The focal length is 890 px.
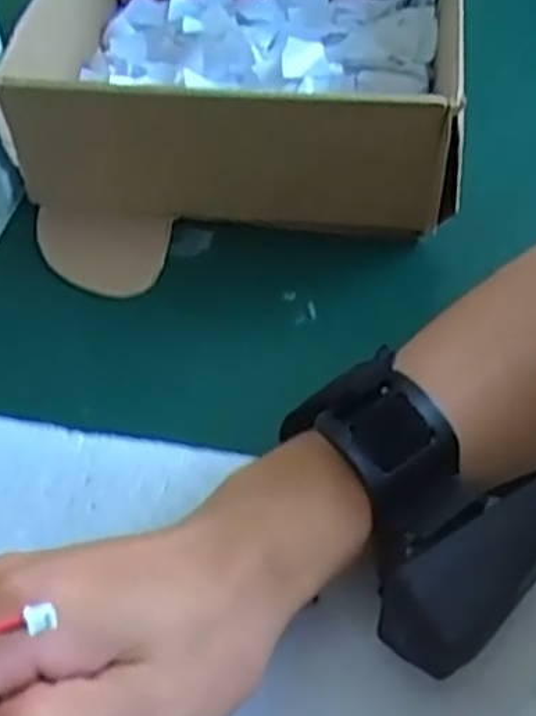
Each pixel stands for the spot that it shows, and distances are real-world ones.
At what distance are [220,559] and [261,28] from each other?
1.182ft

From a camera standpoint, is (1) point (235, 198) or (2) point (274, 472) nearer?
(2) point (274, 472)

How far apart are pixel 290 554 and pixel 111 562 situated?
0.053 meters

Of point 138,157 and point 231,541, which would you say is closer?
point 231,541

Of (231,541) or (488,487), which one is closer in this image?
(231,541)

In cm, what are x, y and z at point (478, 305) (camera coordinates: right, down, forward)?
(7.2, -1.8, 30.5)

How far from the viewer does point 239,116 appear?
0.381 m

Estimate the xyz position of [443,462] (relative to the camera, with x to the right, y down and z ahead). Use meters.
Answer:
(0.056, 0.033, 0.282)

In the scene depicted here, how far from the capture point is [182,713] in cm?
21.8

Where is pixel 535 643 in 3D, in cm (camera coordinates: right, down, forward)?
(8.6, 9.2, 28.7)

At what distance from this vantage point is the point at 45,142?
1.326 ft

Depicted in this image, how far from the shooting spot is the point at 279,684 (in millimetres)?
273

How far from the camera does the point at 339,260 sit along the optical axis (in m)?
0.422

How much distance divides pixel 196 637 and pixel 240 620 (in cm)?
1.7

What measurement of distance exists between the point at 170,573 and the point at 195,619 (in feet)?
0.051

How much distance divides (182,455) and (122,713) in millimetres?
132

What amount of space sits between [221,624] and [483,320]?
137 mm

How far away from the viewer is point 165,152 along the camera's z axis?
15.86 inches

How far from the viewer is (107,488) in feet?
1.074

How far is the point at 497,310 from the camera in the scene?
0.304m

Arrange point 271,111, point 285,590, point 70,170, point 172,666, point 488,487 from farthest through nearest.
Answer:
point 70,170
point 271,111
point 488,487
point 285,590
point 172,666

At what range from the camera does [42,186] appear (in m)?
0.426

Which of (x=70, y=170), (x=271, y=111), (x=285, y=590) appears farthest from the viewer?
(x=70, y=170)
